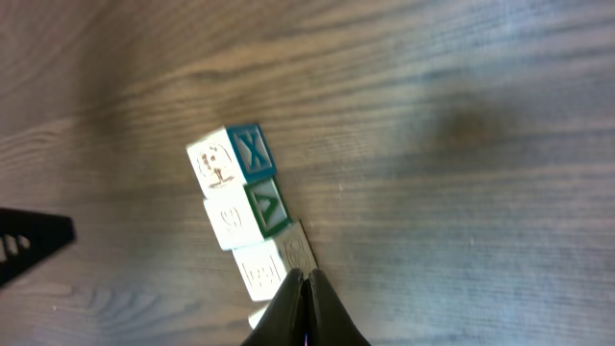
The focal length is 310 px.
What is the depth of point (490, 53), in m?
0.124
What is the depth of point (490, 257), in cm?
13.9
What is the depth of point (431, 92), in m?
0.137
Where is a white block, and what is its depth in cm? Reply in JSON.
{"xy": [267, 259], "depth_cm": 15.7}
